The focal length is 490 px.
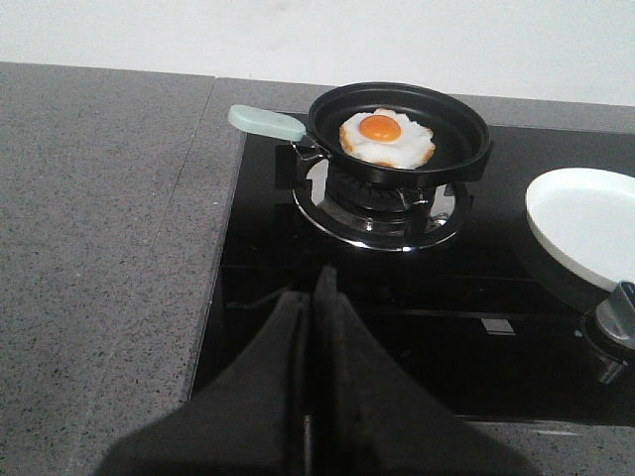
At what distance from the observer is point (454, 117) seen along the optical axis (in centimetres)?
48.6

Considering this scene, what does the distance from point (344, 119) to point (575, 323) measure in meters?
0.275

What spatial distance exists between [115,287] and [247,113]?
0.172 metres

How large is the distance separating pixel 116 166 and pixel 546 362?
43.9cm

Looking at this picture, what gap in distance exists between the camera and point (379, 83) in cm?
50.9

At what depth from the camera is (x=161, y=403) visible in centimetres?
31.4

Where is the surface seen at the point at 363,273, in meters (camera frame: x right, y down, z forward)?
(0.038, 0.049, 0.413)

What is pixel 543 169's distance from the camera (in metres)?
0.572

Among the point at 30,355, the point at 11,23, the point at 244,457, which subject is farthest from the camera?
the point at 11,23

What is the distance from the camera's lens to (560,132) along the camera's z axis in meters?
0.650

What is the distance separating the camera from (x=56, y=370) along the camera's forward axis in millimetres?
327

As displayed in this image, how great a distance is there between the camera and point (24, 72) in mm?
664

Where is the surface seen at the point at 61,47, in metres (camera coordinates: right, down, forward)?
(-0.355, -0.233, 0.677)

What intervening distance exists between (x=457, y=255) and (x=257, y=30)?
420 mm

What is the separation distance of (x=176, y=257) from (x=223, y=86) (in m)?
0.341

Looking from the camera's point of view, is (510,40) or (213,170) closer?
(213,170)

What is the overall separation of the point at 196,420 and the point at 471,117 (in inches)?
17.91

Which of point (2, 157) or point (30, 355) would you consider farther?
point (2, 157)

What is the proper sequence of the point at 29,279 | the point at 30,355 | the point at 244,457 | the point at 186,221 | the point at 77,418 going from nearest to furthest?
the point at 244,457 → the point at 77,418 → the point at 30,355 → the point at 29,279 → the point at 186,221

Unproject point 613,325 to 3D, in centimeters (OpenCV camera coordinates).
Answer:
(21.9, 8.2, 36.4)

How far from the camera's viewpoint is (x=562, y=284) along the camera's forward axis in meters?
0.421

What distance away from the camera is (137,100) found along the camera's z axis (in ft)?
2.060

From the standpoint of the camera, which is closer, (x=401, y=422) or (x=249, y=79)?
(x=401, y=422)
